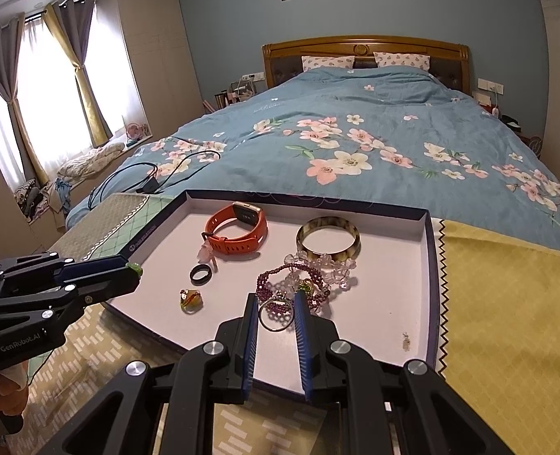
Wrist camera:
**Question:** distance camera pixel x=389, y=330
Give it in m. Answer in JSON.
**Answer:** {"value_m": 0.162}

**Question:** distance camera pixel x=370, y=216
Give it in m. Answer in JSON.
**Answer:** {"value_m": 0.244}

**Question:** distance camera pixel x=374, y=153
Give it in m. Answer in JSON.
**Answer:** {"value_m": 0.555}

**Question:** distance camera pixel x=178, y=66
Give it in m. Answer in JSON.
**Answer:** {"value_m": 2.191}

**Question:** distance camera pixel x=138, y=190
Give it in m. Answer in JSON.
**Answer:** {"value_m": 0.688}

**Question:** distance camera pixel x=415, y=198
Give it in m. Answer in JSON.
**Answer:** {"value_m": 0.397}

